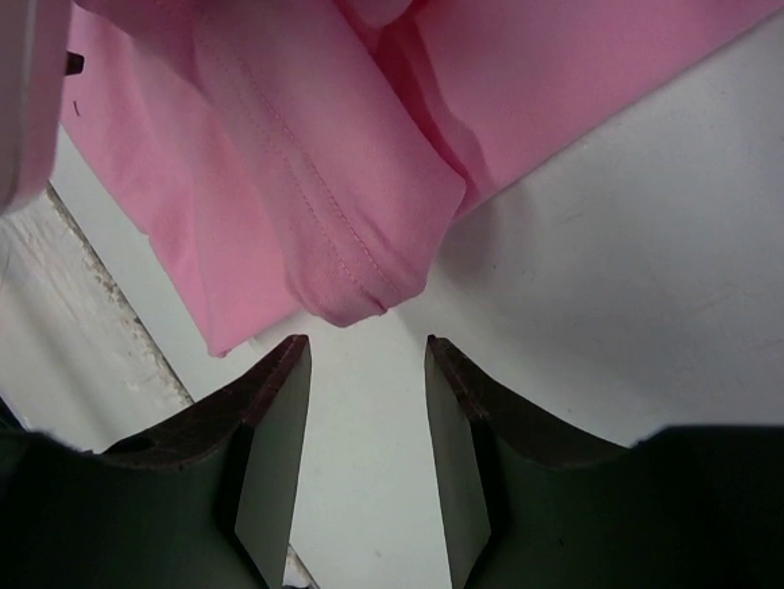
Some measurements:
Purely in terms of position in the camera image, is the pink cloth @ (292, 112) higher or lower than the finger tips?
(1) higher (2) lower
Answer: 1
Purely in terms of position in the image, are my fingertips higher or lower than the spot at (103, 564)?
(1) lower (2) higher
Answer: 2
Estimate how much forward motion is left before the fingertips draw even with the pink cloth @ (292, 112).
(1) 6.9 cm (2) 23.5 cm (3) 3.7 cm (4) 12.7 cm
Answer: 3
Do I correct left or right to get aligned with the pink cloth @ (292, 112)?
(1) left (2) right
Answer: 1
